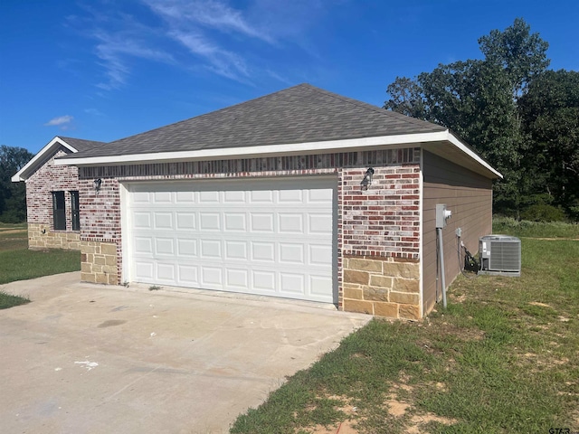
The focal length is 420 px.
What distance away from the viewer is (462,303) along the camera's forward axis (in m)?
7.17

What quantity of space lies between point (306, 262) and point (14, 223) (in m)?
55.3

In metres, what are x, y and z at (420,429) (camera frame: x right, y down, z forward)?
(1.03, 1.68, 3.33)

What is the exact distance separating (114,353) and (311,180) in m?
3.86

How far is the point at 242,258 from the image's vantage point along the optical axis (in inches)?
305

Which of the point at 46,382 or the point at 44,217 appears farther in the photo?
the point at 44,217

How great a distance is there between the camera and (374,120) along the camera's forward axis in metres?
6.66

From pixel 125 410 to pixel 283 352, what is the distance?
1889mm

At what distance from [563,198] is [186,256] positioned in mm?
30403

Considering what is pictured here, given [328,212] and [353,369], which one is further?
[328,212]

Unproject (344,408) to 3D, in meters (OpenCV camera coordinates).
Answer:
(0.47, 1.66, 3.67)

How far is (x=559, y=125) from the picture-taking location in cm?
2880

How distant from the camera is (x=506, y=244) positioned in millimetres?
9469

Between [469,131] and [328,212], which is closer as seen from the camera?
[328,212]

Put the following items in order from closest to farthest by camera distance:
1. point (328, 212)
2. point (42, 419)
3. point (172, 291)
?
1. point (42, 419)
2. point (328, 212)
3. point (172, 291)

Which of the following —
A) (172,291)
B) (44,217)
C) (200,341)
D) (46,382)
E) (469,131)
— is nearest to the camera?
(46,382)

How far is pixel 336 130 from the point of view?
6.61 m

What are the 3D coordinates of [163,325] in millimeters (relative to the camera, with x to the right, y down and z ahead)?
(-1807, 1561, 6062)

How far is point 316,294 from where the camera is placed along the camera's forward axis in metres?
7.08

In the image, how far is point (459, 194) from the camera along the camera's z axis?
9617 millimetres

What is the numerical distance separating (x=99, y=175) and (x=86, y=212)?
0.87 meters

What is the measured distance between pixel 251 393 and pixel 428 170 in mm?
4263

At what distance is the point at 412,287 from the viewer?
6082mm
